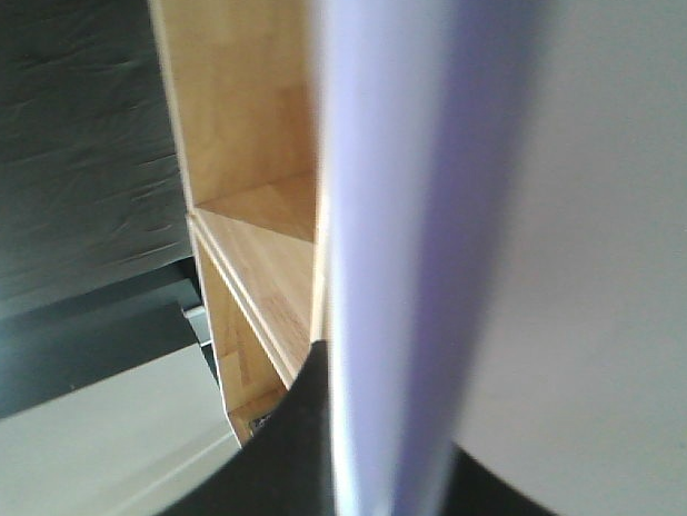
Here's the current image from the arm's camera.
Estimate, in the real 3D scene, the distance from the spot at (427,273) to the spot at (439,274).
Around 0.4 centimetres.
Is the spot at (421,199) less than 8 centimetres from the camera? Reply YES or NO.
YES.
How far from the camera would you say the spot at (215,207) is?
Roughly 71.6 centimetres.
